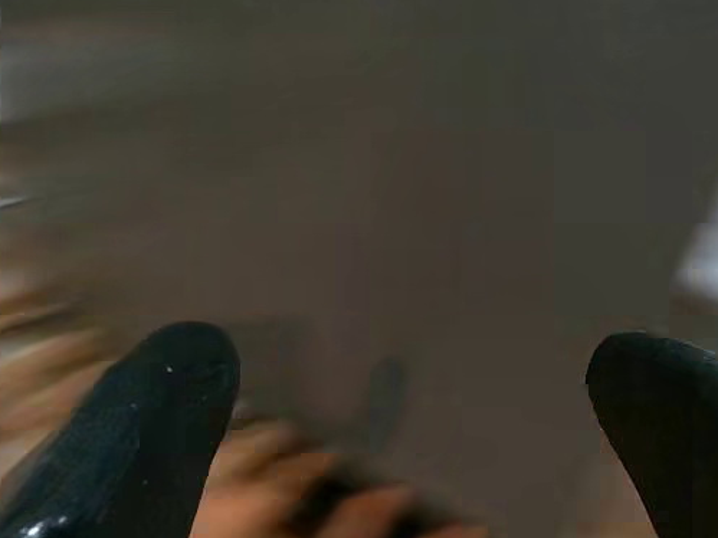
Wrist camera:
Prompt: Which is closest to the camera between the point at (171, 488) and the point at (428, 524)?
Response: the point at (171, 488)

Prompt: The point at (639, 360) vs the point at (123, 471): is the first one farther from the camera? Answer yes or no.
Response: yes

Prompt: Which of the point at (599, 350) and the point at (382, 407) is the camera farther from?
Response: the point at (382, 407)

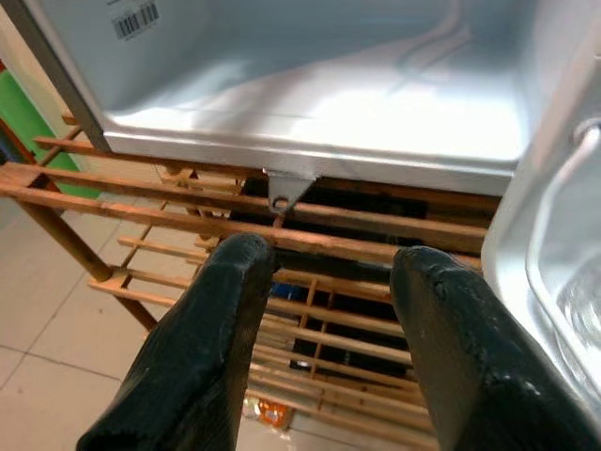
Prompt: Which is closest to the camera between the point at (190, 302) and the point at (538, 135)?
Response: the point at (190, 302)

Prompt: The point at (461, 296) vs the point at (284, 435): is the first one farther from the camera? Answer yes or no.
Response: no

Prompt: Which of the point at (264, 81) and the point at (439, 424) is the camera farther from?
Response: the point at (264, 81)

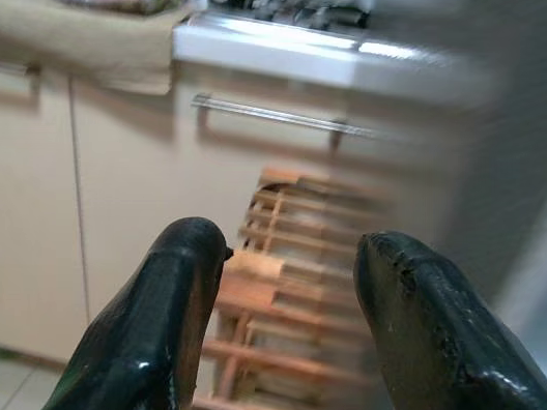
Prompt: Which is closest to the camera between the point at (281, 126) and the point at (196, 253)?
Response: the point at (196, 253)

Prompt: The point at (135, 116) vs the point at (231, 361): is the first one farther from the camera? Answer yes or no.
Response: yes

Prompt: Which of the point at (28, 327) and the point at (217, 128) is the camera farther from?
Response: the point at (28, 327)

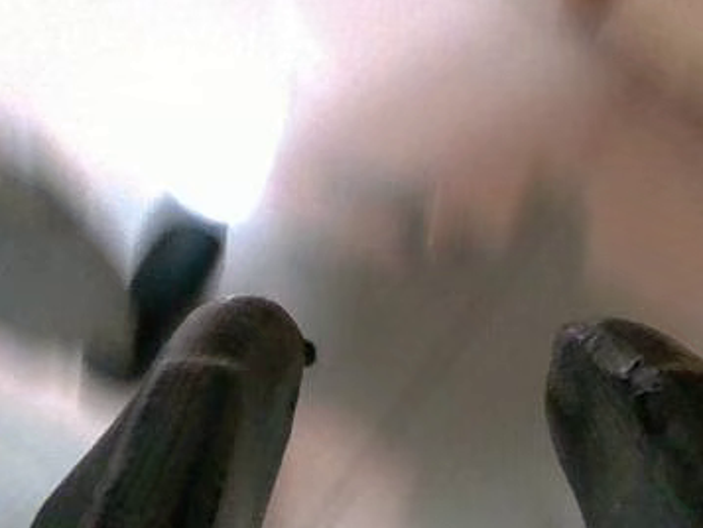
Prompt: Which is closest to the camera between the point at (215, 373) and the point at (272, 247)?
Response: the point at (215, 373)

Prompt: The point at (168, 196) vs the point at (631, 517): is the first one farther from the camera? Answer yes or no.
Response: yes

